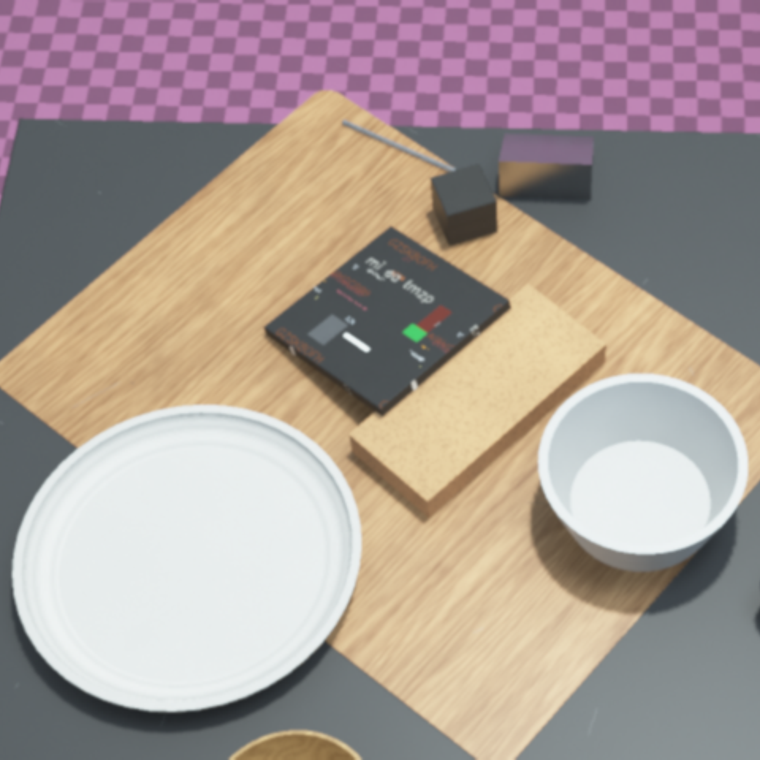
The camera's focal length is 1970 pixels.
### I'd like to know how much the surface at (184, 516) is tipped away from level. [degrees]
0 deg.

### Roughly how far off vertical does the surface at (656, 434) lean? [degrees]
19 deg.

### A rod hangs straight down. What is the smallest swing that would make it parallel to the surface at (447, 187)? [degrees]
89 deg.

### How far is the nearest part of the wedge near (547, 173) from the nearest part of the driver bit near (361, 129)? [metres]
0.026 metres.

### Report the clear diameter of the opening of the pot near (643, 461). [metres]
0.097 metres.

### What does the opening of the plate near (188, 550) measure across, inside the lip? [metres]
0.166 metres.

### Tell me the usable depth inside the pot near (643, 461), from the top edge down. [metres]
0.040 metres.

